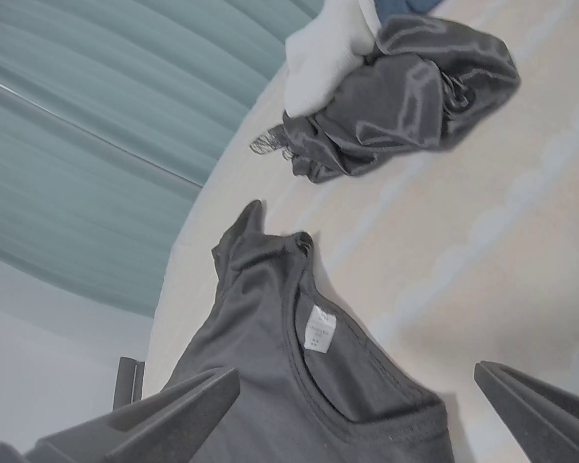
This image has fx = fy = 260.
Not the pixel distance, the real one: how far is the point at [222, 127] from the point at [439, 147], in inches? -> 60.7
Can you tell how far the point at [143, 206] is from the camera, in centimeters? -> 175.5
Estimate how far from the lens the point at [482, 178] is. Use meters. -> 0.116
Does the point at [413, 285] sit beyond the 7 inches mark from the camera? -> no
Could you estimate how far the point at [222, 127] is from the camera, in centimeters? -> 149.0
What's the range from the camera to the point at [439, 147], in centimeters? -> 14.8
